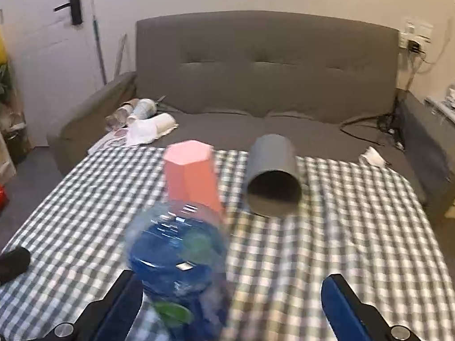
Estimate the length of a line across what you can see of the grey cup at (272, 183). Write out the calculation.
Real size ~ 11.1 cm
Edge pixels: (272, 133), (272, 217)
Size in pixels = 217 - 133 = 84 px
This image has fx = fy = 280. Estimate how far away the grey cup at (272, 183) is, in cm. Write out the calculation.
Distance = focal length * real size / size in pixels = 280 * 11.1 / 84 = 37.0 cm
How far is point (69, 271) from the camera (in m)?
0.267
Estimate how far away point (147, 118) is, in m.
1.065
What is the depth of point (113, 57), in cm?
119.2
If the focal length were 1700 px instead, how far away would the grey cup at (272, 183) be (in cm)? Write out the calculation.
Distance = focal length * real size / size in pixels = 1700 * 11.1 / 84 = 224.6 cm
